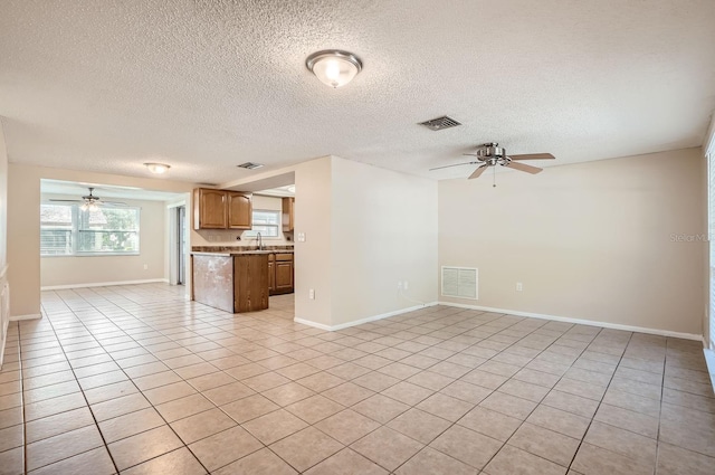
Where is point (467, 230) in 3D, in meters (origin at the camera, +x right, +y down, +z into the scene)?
(1.93, -0.12, 6.04)

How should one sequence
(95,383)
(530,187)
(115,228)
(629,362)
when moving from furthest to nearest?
(115,228), (530,187), (629,362), (95,383)

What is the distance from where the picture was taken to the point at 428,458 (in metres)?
1.87

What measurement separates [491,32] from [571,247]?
4.09m

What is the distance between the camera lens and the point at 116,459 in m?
1.84

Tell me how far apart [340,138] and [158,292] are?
21.0ft

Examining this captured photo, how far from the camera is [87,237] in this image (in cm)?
863

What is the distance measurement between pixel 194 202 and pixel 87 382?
441 cm

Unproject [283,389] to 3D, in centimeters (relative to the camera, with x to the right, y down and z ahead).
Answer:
(-59, 120, 272)

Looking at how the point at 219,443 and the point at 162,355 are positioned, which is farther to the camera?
the point at 162,355

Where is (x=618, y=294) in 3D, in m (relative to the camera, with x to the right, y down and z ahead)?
(3.47, 0.76, 4.57)

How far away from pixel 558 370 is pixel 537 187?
3037 millimetres

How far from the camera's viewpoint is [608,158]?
4.61 m

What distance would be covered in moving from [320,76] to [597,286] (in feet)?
15.4

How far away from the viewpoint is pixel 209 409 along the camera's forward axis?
2391 millimetres

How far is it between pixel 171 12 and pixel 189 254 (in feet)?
19.2

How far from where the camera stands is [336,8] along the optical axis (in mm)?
1636

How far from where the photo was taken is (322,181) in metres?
4.62

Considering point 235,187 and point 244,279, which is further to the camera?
point 235,187

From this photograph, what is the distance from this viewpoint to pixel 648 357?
349 cm

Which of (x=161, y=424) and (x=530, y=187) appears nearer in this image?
(x=161, y=424)

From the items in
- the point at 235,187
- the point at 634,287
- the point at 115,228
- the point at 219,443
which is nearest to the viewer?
the point at 219,443

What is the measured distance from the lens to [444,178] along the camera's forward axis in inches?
243
